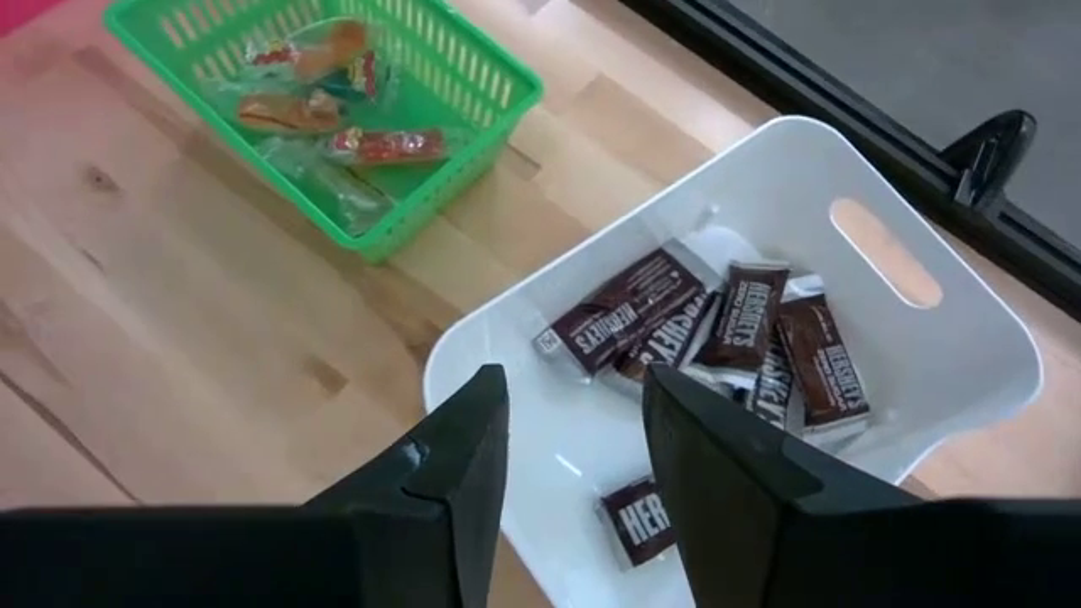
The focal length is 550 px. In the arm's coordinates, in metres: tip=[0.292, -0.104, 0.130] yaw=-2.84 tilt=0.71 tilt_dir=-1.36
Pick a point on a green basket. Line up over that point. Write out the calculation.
Green basket: at (470, 90)
Where the gripper would land: (536, 451)
Error right in the image ≈ -0.036 m
Error up in the image ≈ 0.168 m
Image right, in the arm's axes = (cos(yaw), sin(yaw)) = (cos(-2.84), sin(-2.84)) = (-0.955, -0.297)
Image up, in the arm's axes = (-sin(yaw), cos(yaw)) = (0.297, -0.955)
Move = error right * image right + error up * image up = -0.036 * (-0.955, -0.297) + 0.168 * (0.297, -0.955) = (0.084, -0.150) m
Target = tip + move = (0.292, -0.104) + (0.084, -0.150) = (0.376, -0.254) m
Distance to move = sqrt(0.084^2 + (-0.150)^2) = 0.172 m
Lined up to begin with (within 0.02 m)? 0.172 >= 0.02, so no
